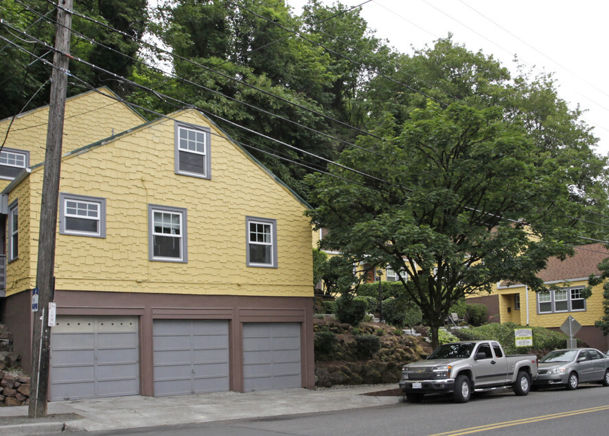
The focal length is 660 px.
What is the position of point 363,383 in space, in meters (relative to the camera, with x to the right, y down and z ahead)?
(2.00, 5.61, 22.61)

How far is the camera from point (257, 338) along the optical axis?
20738mm

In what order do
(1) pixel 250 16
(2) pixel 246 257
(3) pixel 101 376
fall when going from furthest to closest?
(1) pixel 250 16 > (2) pixel 246 257 > (3) pixel 101 376

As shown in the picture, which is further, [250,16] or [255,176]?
[250,16]

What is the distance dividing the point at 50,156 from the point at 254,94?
21080mm

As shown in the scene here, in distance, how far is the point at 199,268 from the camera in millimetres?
19650

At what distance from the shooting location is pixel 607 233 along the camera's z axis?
1253 inches

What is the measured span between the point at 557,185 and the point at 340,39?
28.7 m

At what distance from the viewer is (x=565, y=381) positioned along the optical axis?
21.8 meters

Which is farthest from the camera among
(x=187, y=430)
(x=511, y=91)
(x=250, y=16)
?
(x=511, y=91)

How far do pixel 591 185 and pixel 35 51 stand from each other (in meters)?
35.3

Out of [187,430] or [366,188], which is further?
[366,188]

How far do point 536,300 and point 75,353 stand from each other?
3235 cm

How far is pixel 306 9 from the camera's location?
161ft

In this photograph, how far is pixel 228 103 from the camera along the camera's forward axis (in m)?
33.1

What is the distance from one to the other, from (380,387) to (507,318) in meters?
25.5

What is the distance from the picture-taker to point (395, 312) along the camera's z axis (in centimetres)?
3311

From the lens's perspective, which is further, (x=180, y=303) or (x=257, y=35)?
(x=257, y=35)

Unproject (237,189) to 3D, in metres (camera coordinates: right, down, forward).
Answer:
(-2.10, -0.89, 20.93)

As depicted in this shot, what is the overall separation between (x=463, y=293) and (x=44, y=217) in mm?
13529

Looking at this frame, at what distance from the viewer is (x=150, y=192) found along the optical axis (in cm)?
1910

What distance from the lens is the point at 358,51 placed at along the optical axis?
46.4m

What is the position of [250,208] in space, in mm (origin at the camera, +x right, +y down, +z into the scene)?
(-1730, -308, 21130)
